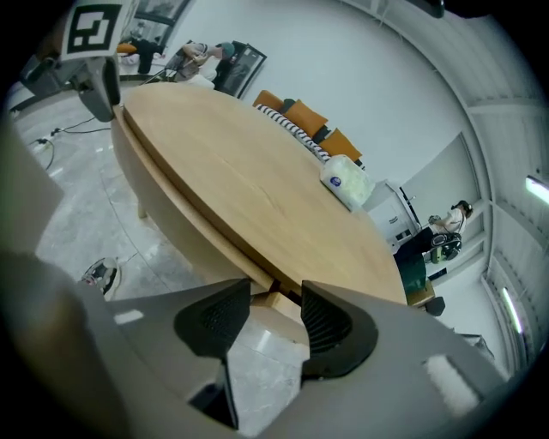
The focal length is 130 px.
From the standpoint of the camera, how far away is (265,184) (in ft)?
0.505

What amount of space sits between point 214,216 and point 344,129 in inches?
81.60

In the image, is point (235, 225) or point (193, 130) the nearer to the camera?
point (235, 225)

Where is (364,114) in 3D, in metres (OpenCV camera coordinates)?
(1.159, -1.364, 1.236)

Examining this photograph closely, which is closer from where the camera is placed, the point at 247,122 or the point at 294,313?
the point at 294,313

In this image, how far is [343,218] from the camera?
0.256 metres

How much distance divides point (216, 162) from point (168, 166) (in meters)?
0.049

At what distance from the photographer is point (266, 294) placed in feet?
0.407

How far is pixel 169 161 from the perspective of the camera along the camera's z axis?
0.090m

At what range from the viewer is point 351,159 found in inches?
58.61

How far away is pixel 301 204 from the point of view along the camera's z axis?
17.9cm

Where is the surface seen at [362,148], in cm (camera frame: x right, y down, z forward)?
(118.8, -96.1, 148.6)

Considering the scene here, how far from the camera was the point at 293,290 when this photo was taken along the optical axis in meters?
0.106

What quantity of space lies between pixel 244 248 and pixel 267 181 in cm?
9.3

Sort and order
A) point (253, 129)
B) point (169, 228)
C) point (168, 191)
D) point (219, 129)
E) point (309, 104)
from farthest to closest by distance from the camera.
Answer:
point (309, 104), point (253, 129), point (219, 129), point (169, 228), point (168, 191)

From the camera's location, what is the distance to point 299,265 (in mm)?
114

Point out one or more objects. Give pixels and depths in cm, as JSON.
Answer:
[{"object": "coffee table", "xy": [239, 163], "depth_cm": 14.8}, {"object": "white pack", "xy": [345, 183], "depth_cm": 28.1}]

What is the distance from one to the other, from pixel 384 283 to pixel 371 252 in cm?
7.8
